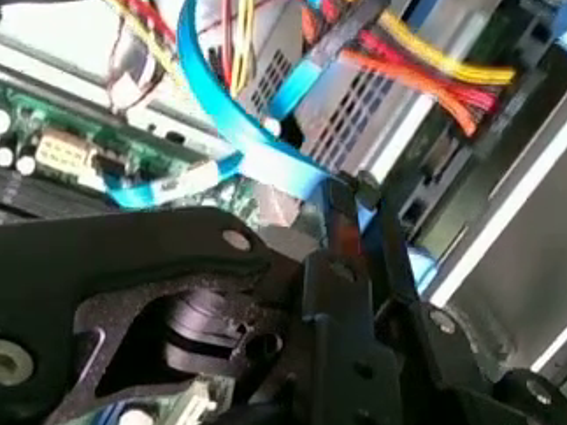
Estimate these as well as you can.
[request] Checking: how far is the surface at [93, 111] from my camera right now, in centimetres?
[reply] 30.7 centimetres.
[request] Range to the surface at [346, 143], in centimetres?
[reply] 21.4 centimetres.
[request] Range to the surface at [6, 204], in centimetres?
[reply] 31.2 centimetres.
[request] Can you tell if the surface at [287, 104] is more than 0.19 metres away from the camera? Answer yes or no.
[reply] Yes.
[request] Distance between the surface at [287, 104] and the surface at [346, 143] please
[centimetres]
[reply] 4.8 centimetres.
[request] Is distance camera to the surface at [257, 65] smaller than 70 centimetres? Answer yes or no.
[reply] Yes.
